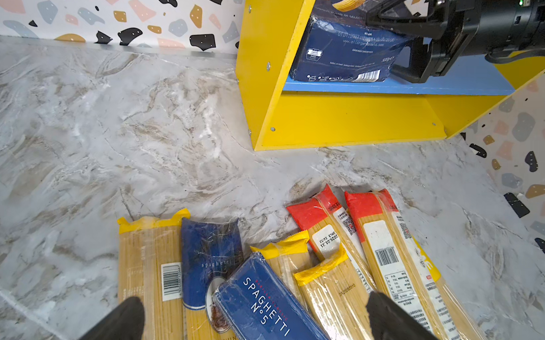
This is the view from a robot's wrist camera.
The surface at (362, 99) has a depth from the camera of 55.6 cm.
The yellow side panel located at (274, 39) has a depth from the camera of 29.8 cm.
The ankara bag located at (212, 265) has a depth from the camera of 27.7 cm.
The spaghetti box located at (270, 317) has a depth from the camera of 23.9 cm.
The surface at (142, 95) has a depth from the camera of 40.4 cm.
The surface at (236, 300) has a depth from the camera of 23.9 cm.
